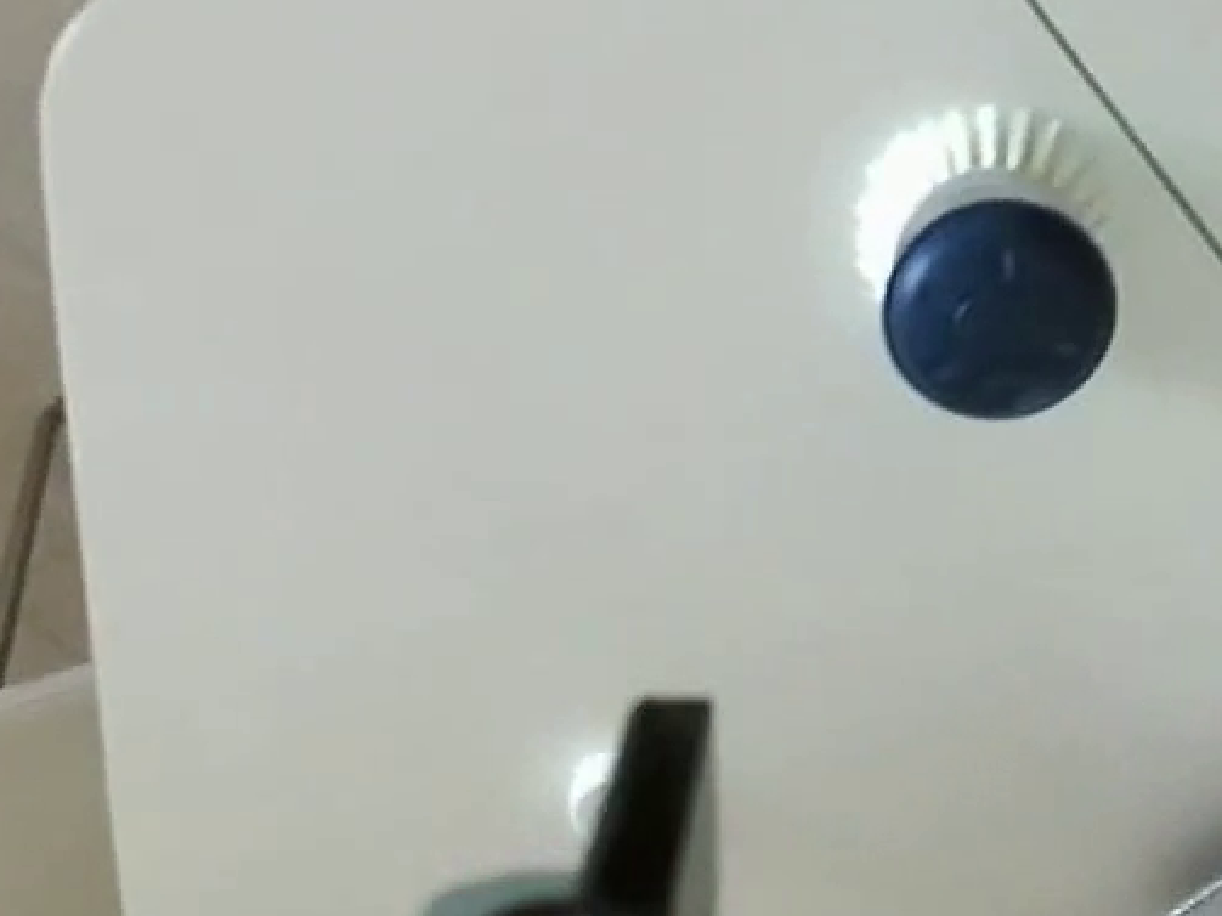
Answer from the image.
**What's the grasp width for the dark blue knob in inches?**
2

